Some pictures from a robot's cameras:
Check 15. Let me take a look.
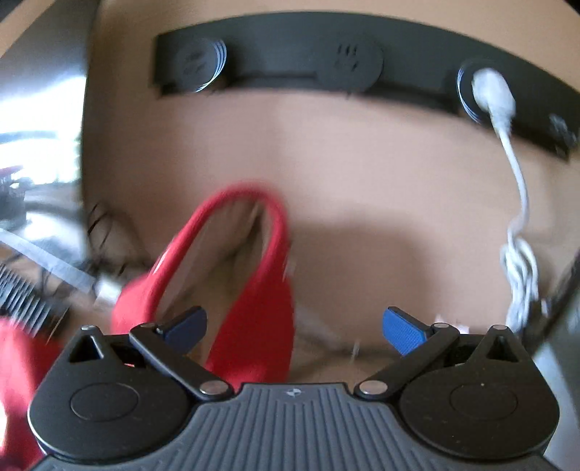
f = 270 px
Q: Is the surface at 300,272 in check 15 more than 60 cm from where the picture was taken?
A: No
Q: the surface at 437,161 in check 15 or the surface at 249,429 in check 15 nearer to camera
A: The surface at 249,429 in check 15
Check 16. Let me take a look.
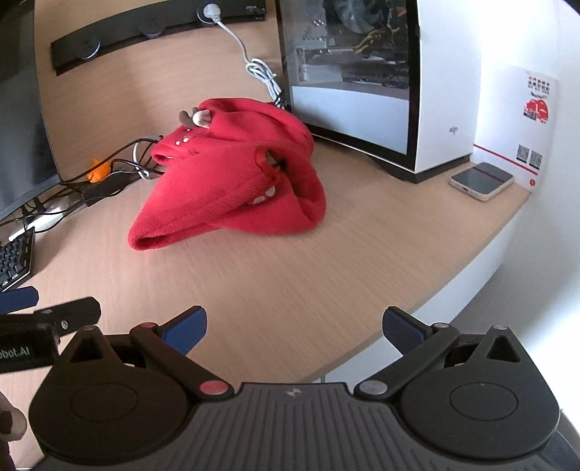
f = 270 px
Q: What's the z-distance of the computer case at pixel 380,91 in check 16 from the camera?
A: 34.6 cm
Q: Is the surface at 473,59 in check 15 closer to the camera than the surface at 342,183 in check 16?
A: Yes
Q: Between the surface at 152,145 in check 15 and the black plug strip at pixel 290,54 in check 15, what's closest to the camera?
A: The black plug strip at pixel 290,54 in check 15
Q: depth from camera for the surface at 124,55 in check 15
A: 26.8 cm
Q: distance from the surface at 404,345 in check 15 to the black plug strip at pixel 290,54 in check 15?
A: 26.6 cm
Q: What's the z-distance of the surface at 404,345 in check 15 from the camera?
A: 10.2 cm
